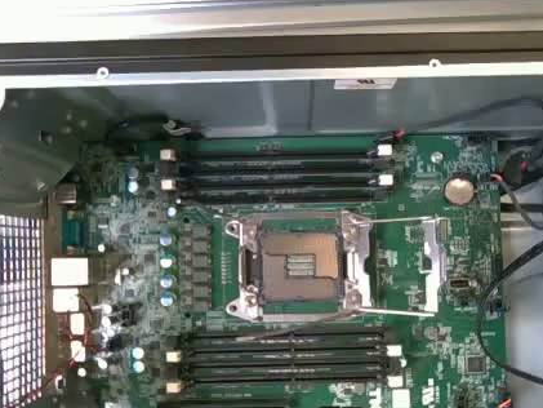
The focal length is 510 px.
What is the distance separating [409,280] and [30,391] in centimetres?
25.2

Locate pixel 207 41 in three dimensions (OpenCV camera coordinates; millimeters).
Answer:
(-26, -67, 215)

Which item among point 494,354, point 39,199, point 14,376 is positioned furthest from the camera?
point 494,354

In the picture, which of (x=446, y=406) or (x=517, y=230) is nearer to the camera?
(x=446, y=406)

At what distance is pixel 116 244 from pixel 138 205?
0.102 feet

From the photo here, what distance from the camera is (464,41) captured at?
0.21 m

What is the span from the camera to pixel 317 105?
0.29 m

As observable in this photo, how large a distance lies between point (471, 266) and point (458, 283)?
1.7 centimetres

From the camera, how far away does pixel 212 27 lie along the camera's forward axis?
1.283 feet

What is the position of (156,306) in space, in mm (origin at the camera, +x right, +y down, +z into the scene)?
(-80, 72, 357)

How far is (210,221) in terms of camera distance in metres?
0.36

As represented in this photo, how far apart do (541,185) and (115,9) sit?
1.137ft

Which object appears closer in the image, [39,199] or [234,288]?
[39,199]

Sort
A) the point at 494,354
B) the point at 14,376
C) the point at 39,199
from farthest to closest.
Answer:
the point at 494,354, the point at 39,199, the point at 14,376

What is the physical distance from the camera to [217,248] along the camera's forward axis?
14.10 inches

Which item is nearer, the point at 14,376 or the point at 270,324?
the point at 14,376

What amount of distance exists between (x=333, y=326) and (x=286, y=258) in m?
0.06

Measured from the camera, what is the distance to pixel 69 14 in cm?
40.1

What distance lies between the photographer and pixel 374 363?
341 mm

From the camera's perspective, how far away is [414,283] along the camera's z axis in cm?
34.8

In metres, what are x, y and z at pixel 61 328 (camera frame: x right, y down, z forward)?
(-0.139, 0.083, 0.341)

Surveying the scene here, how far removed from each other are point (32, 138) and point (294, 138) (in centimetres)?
16.7

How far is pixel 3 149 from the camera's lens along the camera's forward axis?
0.24 m
